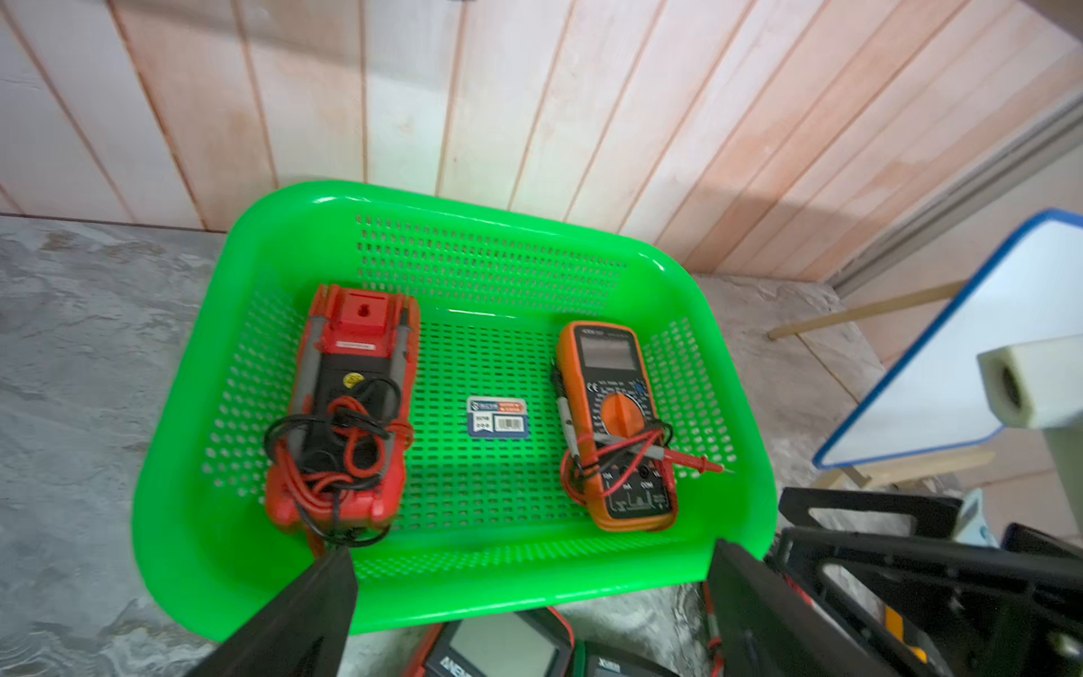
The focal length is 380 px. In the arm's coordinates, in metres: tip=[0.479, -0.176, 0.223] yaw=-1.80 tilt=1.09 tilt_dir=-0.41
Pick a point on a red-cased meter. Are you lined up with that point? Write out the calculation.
Red-cased meter: at (336, 447)
Going straight down, the gripper lands at: (459, 588)
Gap right in the picture ~ -0.074 m
Gap up in the picture ~ 0.067 m
Picture right, in the arm's axes = (cos(yaw), sin(yaw)) = (cos(-1.80), sin(-1.80)) = (-0.227, -0.974)
Picture up, in the arm's axes = (-sin(yaw), cos(yaw)) = (0.974, -0.227)
Move = gap right * picture right + gap up * picture up = -0.074 * (-0.227, -0.974) + 0.067 * (0.974, -0.227) = (0.082, 0.057) m
New position = tip + move = (0.479, -0.176) + (0.082, 0.057) = (0.561, -0.119) m
Length of the move = sqrt(0.082**2 + 0.057**2) = 0.100 m
Lined up (within 0.02 m)? 0.100 >= 0.02, so no
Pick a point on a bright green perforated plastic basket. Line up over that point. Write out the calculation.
Bright green perforated plastic basket: at (412, 243)
Going straight down, the gripper lands at: (459, 588)
Gap right in the picture ~ -0.060 m
Gap up in the picture ~ 0.229 m
Picture right, in the arm's axes = (cos(yaw), sin(yaw)) = (cos(-1.80), sin(-1.80)) = (-0.227, -0.974)
Picture up, in the arm's axes = (-sin(yaw), cos(yaw)) = (0.974, -0.227)
Move = gap right * picture right + gap up * picture up = -0.060 * (-0.227, -0.974) + 0.229 * (0.974, -0.227) = (0.237, 0.006) m
New position = tip + move = (0.479, -0.176) + (0.237, 0.006) = (0.716, -0.170) m
Length of the move = sqrt(0.237**2 + 0.006**2) = 0.237 m
Lined up before the move (within 0.02 m)? 0.237 >= 0.02, so no
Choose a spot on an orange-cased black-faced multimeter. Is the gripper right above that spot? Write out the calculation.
Orange-cased black-faced multimeter: at (622, 480)
Going straight down, the gripper lands at: (459, 588)
Gap right in the picture ~ 0.119 m
Gap up in the picture ~ 0.067 m
Picture right, in the arm's axes = (cos(yaw), sin(yaw)) = (cos(-1.80), sin(-1.80)) = (-0.227, -0.974)
Picture up, in the arm's axes = (-sin(yaw), cos(yaw)) = (0.974, -0.227)
Move = gap right * picture right + gap up * picture up = 0.119 * (-0.227, -0.974) + 0.067 * (0.974, -0.227) = (0.038, -0.131) m
New position = tip + move = (0.479, -0.176) + (0.038, -0.131) = (0.517, -0.307) m
Length of the move = sqrt(0.038**2 + (-0.131)**2) = 0.136 m
Lined up (within 0.02 m)? 0.136 >= 0.02, so no
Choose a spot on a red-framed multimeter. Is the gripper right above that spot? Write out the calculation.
Red-framed multimeter: at (524, 645)
Going straight down, the gripper lands at: (459, 588)
Gap right in the picture ~ 0.054 m
Gap up in the picture ~ -0.024 m
Picture right, in the arm's axes = (cos(yaw), sin(yaw)) = (cos(-1.80), sin(-1.80)) = (-0.227, -0.974)
Picture up, in the arm's axes = (-sin(yaw), cos(yaw)) = (0.974, -0.227)
Move = gap right * picture right + gap up * picture up = 0.054 * (-0.227, -0.974) + (-0.024) * (0.974, -0.227) = (-0.036, -0.047) m
New position = tip + move = (0.479, -0.176) + (-0.036, -0.047) = (0.443, -0.223) m
Length of the move = sqrt((-0.036)**2 + (-0.047)**2) = 0.059 m
Lined up (within 0.02 m)? 0.059 >= 0.02, so no
